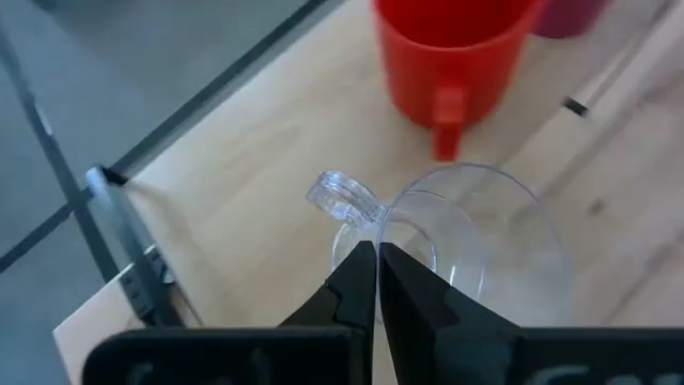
How far does the camera sit from pixel (590, 122)? Report lengths in millimetres.
Answer:
271 millimetres.
Pick the nearer of pixel (511, 145) and pixel (451, 360).
Answer:
Pixel (451, 360).
Of the two, pixel (403, 299) and pixel (177, 176), which one is farther back?
Answer:
Pixel (177, 176).
what is distance of pixel (581, 178) to the camera
Report lengths in millimetres.
Answer:
262 millimetres.
Tell me the distance between the camera and pixel (642, 125). Report lengths in millimetres.
Answer:
269 millimetres.
